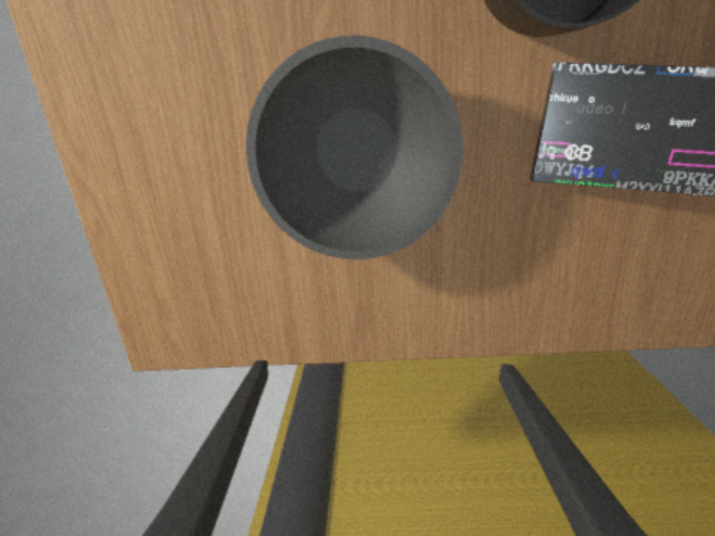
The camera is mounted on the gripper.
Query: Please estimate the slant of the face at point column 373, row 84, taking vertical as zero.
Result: Around 43°
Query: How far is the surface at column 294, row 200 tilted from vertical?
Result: Around 35°
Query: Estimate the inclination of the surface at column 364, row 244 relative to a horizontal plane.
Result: Around 68°
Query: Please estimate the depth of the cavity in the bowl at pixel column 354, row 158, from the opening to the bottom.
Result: Around 35 mm
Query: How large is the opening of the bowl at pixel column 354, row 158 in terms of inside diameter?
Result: Around 99 mm
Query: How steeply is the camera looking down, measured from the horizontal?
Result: Around 68°
